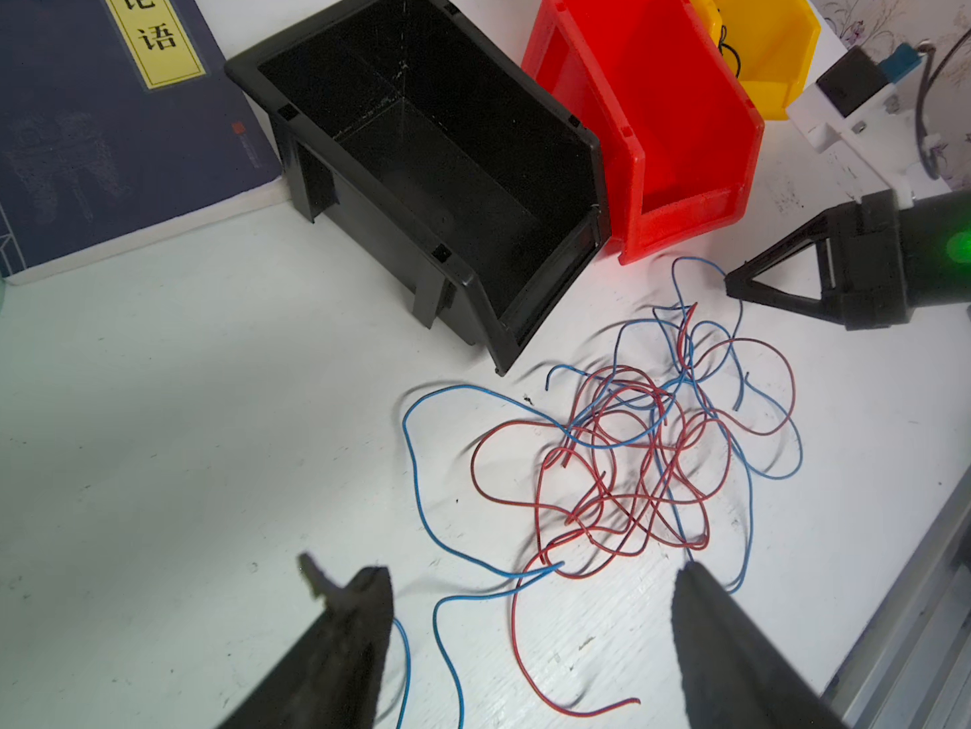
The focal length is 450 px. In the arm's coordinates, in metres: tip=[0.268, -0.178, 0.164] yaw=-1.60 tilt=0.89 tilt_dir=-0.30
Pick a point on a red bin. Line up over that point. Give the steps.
Red bin: at (620, 53)
Spot straight below the gripper: (442, 545)
Offset right in the picture ≈ 0.117 m
Offset up in the picture ≈ 0.349 m
Picture right, in the arm's axes = (cos(yaw), sin(yaw)) = (cos(-1.60), sin(-1.60)) = (-0.029, -1.000)
Picture up, in the arm's axes = (-sin(yaw), cos(yaw)) = (1.000, -0.029)
Move = offset right × picture right + offset up × picture up = 0.117 × (-0.029, -1.000) + 0.349 × (1.000, -0.029) = (0.346, -0.127) m
Goal = tip + move = (0.268, -0.178) + (0.346, -0.127) = (0.614, -0.305) m
Length of the move = √(0.346² + (-0.127)²) = 0.369 m
Lined up already (within 0.02 m)? 0.369 ≥ 0.02, so no
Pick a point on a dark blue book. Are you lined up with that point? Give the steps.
Dark blue book: at (103, 133)
Spot straight below the gripper: (442, 545)
Offset right in the picture ≈ -0.192 m
Offset up in the picture ≈ 0.187 m
Picture right, in the arm's axes = (cos(yaw), sin(yaw)) = (cos(-1.60), sin(-1.60)) = (-0.029, -1.000)
Picture up, in the arm's axes = (-sin(yaw), cos(yaw)) = (1.000, -0.029)
Move = offset right × picture right + offset up × picture up = -0.192 × (-0.029, -1.000) + 0.187 × (1.000, -0.029) = (0.193, 0.187) m
Goal = tip + move = (0.268, -0.178) + (0.193, 0.187) = (0.461, 0.009) m
Length of the move = √(0.193² + 0.187²) = 0.269 m
Lined up (within 0.02 m)? 0.269 ≥ 0.02, so no
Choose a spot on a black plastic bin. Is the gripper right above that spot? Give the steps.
Black plastic bin: at (439, 156)
Spot straight below the gripper: (442, 545)
Offset right in the picture ≈ -0.020 m
Offset up in the picture ≈ 0.226 m
Picture right, in the arm's axes = (cos(yaw), sin(yaw)) = (cos(-1.60), sin(-1.60)) = (-0.029, -1.000)
Picture up, in the arm's axes = (-sin(yaw), cos(yaw)) = (1.000, -0.029)
Move = offset right × picture right + offset up × picture up = -0.020 × (-0.029, -1.000) + 0.226 × (1.000, -0.029) = (0.227, 0.013) m
Goal = tip + move = (0.268, -0.178) + (0.227, 0.013) = (0.495, -0.165) m
Length of the move = √(0.227² + 0.013²) = 0.227 m
Lined up (within 0.02 m)? 0.227 ≥ 0.02, so no
